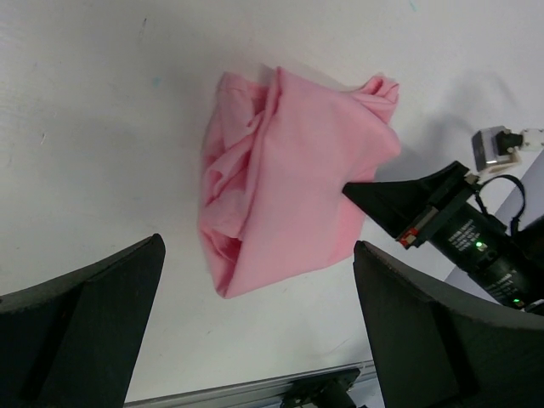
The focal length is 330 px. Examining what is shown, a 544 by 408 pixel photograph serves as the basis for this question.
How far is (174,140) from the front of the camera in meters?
0.256

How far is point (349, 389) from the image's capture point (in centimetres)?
75.5

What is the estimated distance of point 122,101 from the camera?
224 millimetres

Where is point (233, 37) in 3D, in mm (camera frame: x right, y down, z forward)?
(-27, -122, 239)

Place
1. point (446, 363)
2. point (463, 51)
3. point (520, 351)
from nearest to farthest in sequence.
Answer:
point (520, 351) → point (446, 363) → point (463, 51)

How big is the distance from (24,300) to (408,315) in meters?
0.097

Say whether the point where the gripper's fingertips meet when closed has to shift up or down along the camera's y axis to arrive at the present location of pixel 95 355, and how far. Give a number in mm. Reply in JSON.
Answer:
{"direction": "down", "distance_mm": 25}

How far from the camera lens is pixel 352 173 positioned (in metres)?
0.350

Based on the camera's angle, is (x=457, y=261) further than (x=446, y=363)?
Yes

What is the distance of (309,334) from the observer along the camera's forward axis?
52.8 cm

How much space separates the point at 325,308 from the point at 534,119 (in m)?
0.462

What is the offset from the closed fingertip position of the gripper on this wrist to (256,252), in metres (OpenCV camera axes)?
(-0.008, 0.026, 0.161)

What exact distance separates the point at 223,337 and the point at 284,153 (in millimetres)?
262

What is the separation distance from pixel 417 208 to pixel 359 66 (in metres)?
0.155

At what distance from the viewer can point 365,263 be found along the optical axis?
0.132 m

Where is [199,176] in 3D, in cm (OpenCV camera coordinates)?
(-6.0, -2.5, 28.2)

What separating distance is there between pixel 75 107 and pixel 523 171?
73.9cm

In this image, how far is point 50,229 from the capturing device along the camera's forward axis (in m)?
0.243

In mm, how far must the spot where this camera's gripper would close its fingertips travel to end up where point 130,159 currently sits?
148

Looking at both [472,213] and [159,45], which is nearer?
[159,45]

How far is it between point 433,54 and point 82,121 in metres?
0.342

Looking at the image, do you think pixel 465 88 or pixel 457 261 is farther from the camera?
pixel 465 88

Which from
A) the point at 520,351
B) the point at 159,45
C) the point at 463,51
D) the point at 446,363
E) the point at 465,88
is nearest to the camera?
the point at 520,351

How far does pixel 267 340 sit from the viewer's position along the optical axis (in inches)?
18.66

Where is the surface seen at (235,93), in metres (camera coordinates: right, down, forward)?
(-0.027, -0.088, 0.260)

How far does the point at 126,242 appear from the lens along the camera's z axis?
28.0cm

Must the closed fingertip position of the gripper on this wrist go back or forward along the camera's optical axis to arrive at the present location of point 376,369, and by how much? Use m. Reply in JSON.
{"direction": "back", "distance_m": 0.031}
